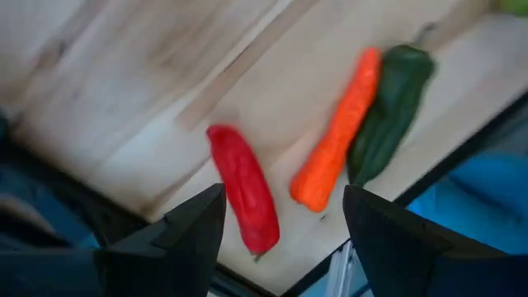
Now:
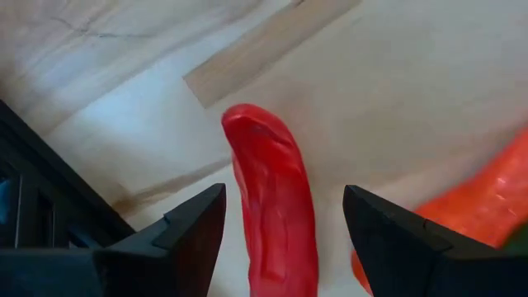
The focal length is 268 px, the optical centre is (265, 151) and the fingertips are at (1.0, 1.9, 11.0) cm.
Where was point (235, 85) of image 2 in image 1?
[203, 115]
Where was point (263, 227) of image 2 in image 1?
[239, 185]
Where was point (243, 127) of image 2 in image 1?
[219, 135]
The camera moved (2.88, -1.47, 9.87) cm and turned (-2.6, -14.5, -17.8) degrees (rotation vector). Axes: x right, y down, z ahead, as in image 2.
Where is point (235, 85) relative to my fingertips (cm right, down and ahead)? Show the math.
In image 1: (203, 115)
Lens distortion: small
Without the rotation = (203, 115) rotated by (2.6, 14.5, 17.8) degrees = (286, 97)
Parallax in x = 286 - 235 = 51 px
Pixels from centre = 286 - 265 = 21 px
Depth = (focal length * move right - pixels from centre * move ahead) / parallax = (268 * 2.88 - 21 * 9.87) / 51 = (771.84 - 207.27) / 51 = 564.57 / 51 = 11.1 cm
Right of the camera = (x - centre x) * depth / focal length = (235 - 265) * 11.1 / 268 = -1.2 cm
Down from the camera = (y - centre y) * depth / focal length = (85 - 151) * 11.1 / 268 = -2.7 cm
Offset = (right, down, depth) - fingertips = (-1.2, -2.7, 11.1) - (1.0, 1.9, 11.0) = (-2.2, -4.6, 0.1) cm
Would the fingertips close on that exact spot? no
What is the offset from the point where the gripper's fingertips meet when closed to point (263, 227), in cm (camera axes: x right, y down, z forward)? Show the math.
In image 1: (239, 185)
Lens distortion: small
Without the rotation = (239, 185) rotated by (2.6, 14.5, 17.8) degrees = (299, 174)
Parallax in y = 174 - 227 = -53 px
Pixels from centre = 174 - 151 = 23 px
Depth = (focal length * move down - pixels from centre * move ahead) / parallax = (268 * (-1.47) - 23 * 9.87) / (-53) = (-393.96 - 227.01) / (-53) = -620.97 / (-53) = 11.7 cm
Right of the camera = (x - centre x) * depth / focal length = (263 - 265) * 11.7 / 268 = -0.1 cm
Down from the camera = (y - centre y) * depth / focal length = (227 - 151) * 11.7 / 268 = 3.3 cm
Offset = (right, down, depth) - fingertips = (-0.1, 3.3, 11.7) - (1.0, 1.9, 11.0) = (-1.1, 1.4, 0.7) cm
Would the fingertips close on that exact spot? maybe
